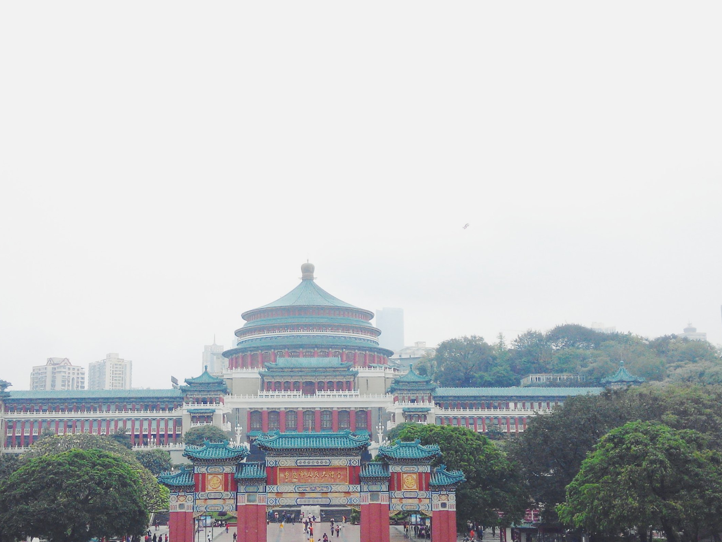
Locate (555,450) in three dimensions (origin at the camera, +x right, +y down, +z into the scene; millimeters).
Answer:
(13097, 12179, 56945)

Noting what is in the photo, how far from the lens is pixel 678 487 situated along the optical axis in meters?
39.6

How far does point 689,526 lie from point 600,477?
178 inches

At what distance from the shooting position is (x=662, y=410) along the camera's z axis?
58836 millimetres

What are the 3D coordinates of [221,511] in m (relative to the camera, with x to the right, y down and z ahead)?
(-8.33, 14.37, 48.60)

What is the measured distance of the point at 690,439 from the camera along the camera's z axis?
43.9 metres

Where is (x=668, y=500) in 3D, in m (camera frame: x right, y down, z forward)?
(14.26, 10.70, 39.50)

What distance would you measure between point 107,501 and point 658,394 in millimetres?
39580

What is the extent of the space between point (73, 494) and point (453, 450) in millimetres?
25939

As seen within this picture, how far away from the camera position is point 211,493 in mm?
48408

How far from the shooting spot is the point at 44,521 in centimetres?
4498

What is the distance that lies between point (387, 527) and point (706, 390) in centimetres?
3283

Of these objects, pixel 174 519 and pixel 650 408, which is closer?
pixel 174 519

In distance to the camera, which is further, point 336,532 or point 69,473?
point 336,532

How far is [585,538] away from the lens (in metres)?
56.1

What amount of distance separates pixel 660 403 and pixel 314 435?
25332 millimetres

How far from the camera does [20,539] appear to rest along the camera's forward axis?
48365mm

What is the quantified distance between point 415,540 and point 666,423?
22.0 meters

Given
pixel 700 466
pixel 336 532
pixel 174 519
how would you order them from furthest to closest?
pixel 336 532, pixel 174 519, pixel 700 466

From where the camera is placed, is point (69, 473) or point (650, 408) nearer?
point (69, 473)

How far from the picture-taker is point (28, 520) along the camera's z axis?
4489 cm

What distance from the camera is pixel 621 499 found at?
3975 cm

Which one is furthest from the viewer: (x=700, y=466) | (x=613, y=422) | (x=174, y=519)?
(x=613, y=422)
